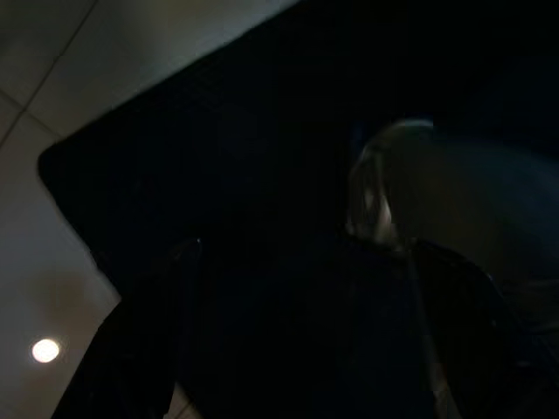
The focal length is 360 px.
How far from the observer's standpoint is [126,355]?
0.07 m

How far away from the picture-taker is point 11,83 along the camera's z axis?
0.56 m

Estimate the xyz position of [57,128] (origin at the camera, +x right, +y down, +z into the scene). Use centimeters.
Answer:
(-36.4, -12.9, 57.0)

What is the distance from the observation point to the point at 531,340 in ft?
0.22

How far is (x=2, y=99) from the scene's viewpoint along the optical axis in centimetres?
56.2

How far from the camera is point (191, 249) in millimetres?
102

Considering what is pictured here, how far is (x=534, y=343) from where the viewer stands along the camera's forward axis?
0.07 m

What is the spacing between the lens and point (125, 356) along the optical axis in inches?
2.64

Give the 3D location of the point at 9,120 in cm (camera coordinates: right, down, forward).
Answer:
(-44.1, -14.3, 56.9)

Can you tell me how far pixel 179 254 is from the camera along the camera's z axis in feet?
0.31

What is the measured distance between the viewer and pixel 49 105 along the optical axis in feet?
1.85
